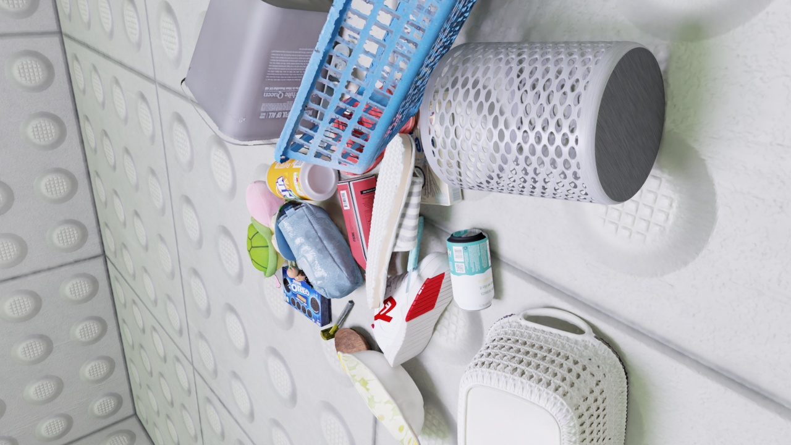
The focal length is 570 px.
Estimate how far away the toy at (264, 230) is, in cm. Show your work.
Opposite edges: (264, 181), (265, 277)
True span across the view ≈ 19.6 cm
Span in the image = √((265 - 264)² + (277 - 181)²) = 96 px
Depth = focal length × true span / span in the image = 570 × 19.6 / 96 = 116.4 cm
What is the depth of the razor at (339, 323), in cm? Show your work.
Opposite edges: (354, 303), (322, 338)
True span across the view ≈ 9.1 cm
Span in the image = √((354 - 322)² + (338 - 303)²) = 47 px
Depth = focal length × true span / span in the image = 570 × 9.1 / 47 = 110.4 cm
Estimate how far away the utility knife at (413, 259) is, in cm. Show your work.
Opposite edges: (420, 216), (407, 293)
True span across the view ≈ 11.0 cm
Span in the image = √((420 - 407)² + (293 - 216)²) = 78 px
Depth = focal length × true span / span in the image = 570 × 11.0 / 78 = 80.4 cm
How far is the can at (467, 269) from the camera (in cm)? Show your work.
Opposite edges: (466, 229), (475, 310)
True span across the view ≈ 10.9 cm
Span in the image = √((475 - 466)² + (310 - 229)²) = 81 px
Depth = focal length × true span / span in the image = 570 × 10.9 / 81 = 76.7 cm
